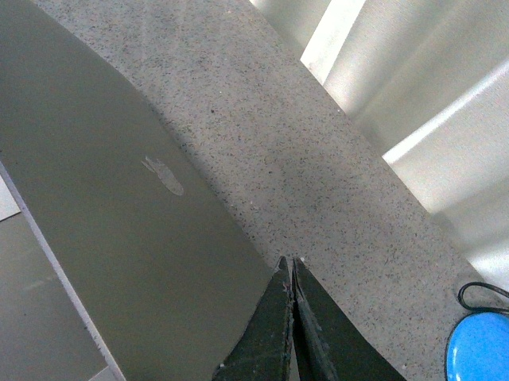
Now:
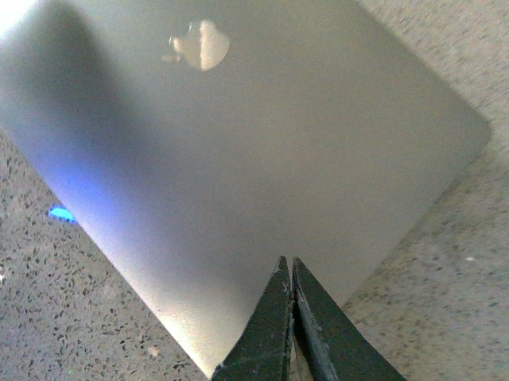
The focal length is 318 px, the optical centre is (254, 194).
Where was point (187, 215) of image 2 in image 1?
out of view
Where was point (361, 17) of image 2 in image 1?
[235, 233]
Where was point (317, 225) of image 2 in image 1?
out of view
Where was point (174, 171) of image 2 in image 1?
[57, 357]
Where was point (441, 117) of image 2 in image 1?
hidden
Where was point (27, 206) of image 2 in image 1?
out of view
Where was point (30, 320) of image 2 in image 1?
out of view
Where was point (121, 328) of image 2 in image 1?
out of view
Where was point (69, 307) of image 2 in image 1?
out of view
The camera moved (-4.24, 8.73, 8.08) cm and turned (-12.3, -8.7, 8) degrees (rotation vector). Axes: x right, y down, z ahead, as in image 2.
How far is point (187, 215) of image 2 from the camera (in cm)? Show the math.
Match in image 1: out of view, so can't triangulate
Depth by eye ~ 16.1 cm
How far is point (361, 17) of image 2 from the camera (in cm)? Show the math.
Match in image 1: (235, 233)
Lens distortion: small
Corrected for the turn = (235, 233) rotated by (12.3, 8.7, -8) degrees = (284, 163)
Shift in y = 163 - 17 = 146 px
Pixels from centre = 163 - 194 = -31 px
Depth = (focal length * move down - pixels from centre * move ahead) / shift = (318 * 8.73 - (-31) * 8.08) / 146 = (2776.14 - (-250.48)) / 146 = 3026.62 / 146 = 20.7 cm
